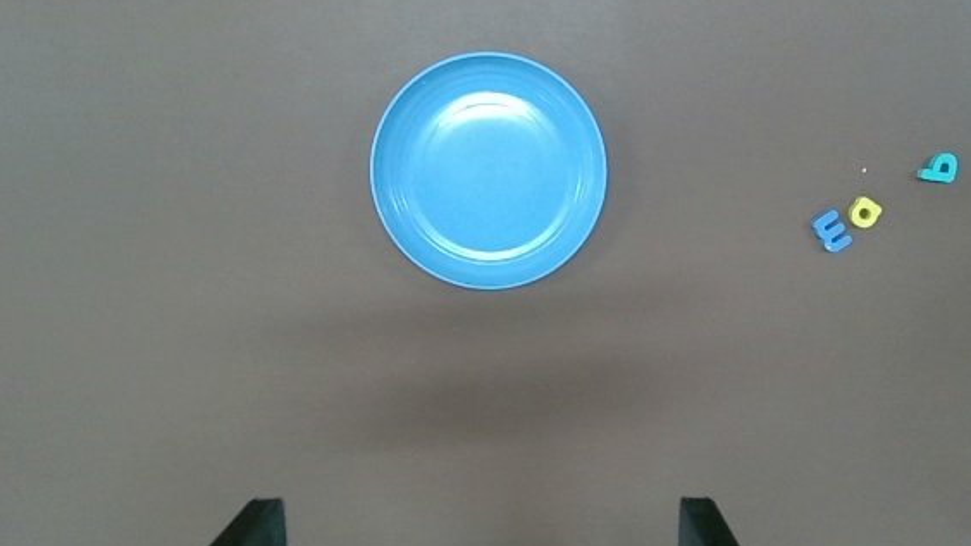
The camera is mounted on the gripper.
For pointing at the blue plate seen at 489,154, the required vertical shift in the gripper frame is up.
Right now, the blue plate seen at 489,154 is 43.6 centimeters from the gripper tips.
